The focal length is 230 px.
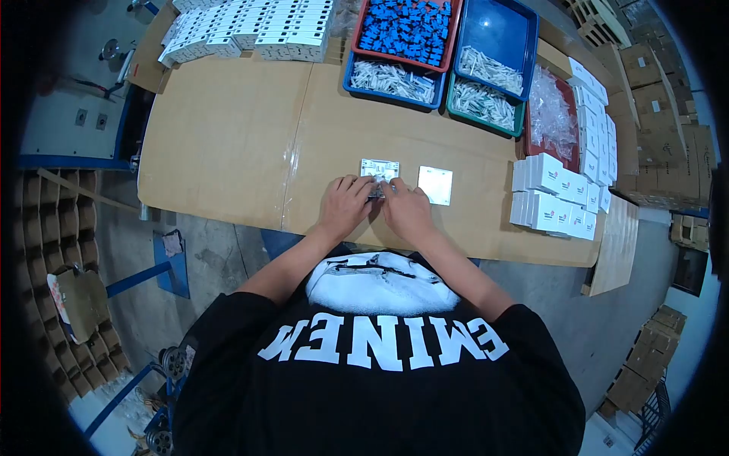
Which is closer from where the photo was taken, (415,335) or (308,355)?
(308,355)

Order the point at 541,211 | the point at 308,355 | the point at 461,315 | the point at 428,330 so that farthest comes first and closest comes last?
1. the point at 541,211
2. the point at 461,315
3. the point at 428,330
4. the point at 308,355

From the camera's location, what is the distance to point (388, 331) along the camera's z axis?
10.45 inches

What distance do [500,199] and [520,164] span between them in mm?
117

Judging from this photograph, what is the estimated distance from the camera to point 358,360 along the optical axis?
216 mm

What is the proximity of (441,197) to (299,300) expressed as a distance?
39.4 cm

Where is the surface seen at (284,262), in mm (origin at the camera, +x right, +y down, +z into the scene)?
(-163, 80, 419)

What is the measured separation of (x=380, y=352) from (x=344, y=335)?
47 mm

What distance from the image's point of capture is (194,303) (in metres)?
1.229

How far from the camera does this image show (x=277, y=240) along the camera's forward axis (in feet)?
1.829

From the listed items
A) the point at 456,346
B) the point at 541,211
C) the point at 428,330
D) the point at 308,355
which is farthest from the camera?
the point at 541,211

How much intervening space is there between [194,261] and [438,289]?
1545 mm

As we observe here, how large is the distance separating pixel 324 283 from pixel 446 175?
38.4 centimetres

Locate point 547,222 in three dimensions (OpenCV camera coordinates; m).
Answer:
(0.437, 0.005, 0.452)

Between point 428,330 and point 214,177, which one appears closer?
point 428,330

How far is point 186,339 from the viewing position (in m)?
0.516

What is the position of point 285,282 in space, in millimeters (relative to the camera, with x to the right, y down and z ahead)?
(-156, 114, 402)

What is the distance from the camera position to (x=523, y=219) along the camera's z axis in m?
0.505

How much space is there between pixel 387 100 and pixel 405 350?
529 mm

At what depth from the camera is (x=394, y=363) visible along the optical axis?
0.727 ft

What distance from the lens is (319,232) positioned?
1.557 feet

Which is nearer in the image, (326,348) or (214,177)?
(326,348)

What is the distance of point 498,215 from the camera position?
57.4 cm
